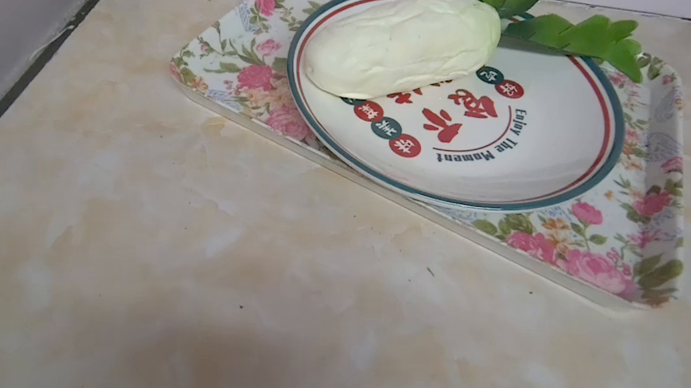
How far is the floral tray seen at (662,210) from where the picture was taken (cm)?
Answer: 22.9 cm
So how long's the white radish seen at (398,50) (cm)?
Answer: 12.4 cm
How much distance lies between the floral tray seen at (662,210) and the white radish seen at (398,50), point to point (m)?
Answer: 0.159 m
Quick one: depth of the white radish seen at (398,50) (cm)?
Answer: 24.4 cm
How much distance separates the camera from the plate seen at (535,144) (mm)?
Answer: 251 mm
